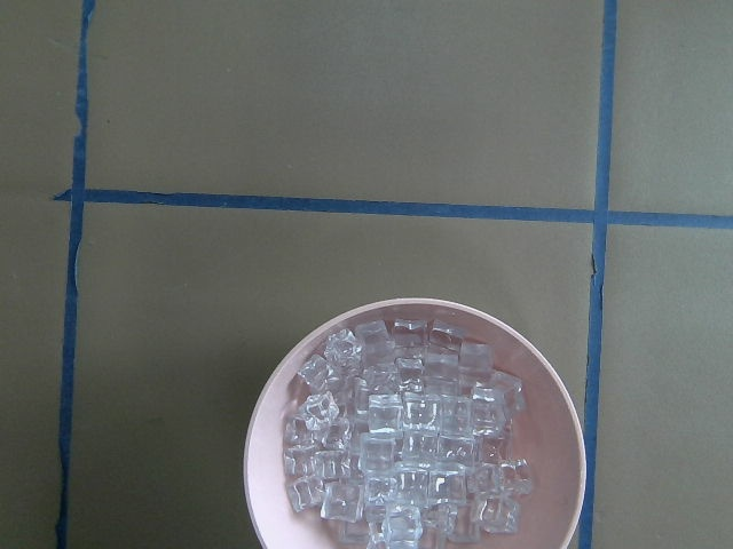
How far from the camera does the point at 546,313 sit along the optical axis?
1.338 ft

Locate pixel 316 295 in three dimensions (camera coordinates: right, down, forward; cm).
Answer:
(-4.0, 1.8, 40.9)

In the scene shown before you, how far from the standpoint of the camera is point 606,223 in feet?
1.334

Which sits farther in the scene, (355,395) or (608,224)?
(608,224)

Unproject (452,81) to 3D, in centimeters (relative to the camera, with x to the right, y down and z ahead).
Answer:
(6.5, -14.7, 40.7)

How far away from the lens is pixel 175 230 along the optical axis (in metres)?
0.410

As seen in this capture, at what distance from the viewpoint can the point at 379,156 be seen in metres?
0.408

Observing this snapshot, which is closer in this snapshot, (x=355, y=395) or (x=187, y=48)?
(x=355, y=395)

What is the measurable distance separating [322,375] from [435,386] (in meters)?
0.077

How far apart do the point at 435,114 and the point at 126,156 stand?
24.1 cm

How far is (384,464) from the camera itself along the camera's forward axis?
35.4 centimetres

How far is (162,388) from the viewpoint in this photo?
411 mm

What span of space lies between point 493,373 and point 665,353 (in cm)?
15.3

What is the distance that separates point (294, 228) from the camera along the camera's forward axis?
0.409 metres

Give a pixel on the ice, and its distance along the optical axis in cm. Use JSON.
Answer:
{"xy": [402, 442], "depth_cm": 35.4}

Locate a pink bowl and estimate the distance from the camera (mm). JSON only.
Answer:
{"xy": [550, 399], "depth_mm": 328}

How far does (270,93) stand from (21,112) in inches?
7.69

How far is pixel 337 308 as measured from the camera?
40.9 centimetres
